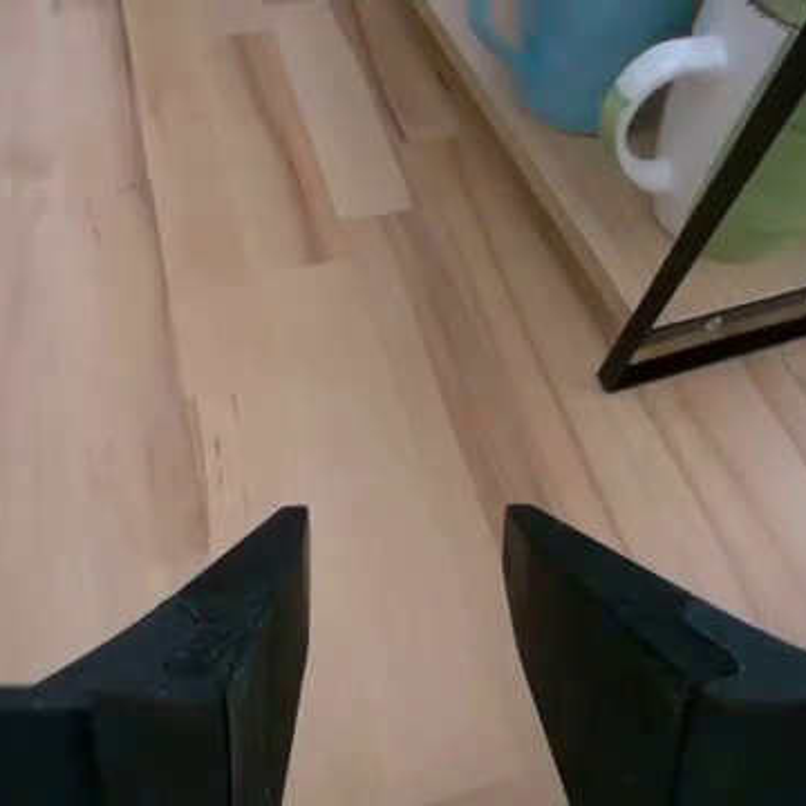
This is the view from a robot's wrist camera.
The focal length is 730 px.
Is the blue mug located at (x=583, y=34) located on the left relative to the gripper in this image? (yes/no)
No
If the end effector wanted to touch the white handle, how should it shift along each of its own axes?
Right: 10.8 centimetres, up: 8.2 centimetres and forward: 18.0 centimetres
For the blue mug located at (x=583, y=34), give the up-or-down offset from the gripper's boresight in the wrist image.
Up: 9.7 centimetres
